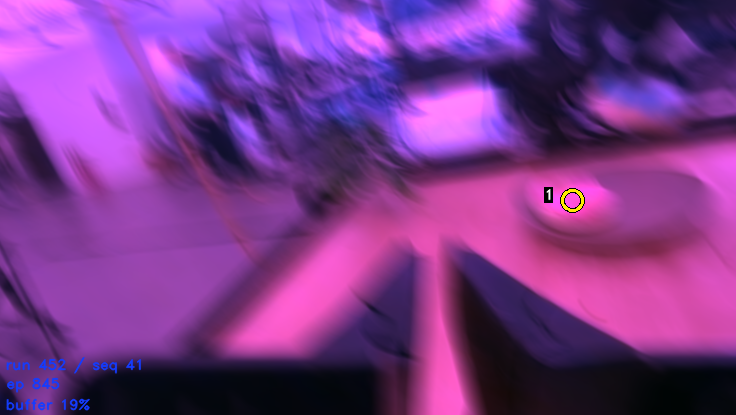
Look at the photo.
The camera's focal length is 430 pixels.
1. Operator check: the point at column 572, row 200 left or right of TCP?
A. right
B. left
A.
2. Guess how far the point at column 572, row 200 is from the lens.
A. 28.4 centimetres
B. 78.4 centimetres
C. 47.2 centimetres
C.
